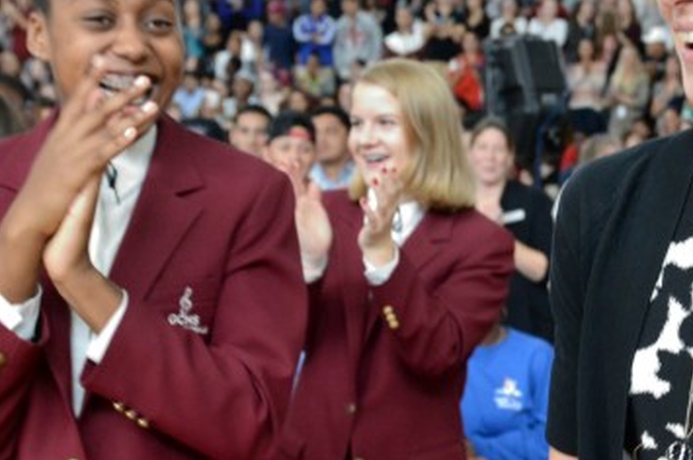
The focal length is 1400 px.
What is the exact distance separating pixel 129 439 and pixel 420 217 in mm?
1494

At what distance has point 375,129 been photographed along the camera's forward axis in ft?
10.1

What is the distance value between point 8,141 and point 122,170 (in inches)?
6.2

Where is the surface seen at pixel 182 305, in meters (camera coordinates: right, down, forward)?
(-0.21, 0.10, 1.80)

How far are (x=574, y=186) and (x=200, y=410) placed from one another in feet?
1.74

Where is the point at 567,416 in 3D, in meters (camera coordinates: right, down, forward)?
(0.23, 0.20, 1.48)

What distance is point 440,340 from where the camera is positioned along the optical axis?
2832 millimetres

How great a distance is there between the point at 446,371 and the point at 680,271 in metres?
1.54

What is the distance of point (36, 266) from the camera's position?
163 cm

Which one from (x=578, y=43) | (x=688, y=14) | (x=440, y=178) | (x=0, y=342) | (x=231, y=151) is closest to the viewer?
(x=688, y=14)

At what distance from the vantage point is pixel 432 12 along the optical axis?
54.3 feet

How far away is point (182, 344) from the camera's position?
169cm

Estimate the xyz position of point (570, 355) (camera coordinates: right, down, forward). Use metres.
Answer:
(0.24, 0.13, 1.48)

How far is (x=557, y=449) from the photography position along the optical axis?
1494 millimetres

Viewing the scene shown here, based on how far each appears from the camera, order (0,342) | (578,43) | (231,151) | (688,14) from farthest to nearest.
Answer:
(578,43), (231,151), (0,342), (688,14)

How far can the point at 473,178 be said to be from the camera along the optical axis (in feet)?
10.5

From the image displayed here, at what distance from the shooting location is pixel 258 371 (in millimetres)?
1783

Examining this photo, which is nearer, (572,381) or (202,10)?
(572,381)

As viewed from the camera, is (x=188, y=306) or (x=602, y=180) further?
(x=188, y=306)

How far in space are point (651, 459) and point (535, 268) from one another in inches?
132

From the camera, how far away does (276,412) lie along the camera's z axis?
179cm

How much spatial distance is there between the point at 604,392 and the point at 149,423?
1.92 ft

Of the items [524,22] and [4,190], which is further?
[524,22]
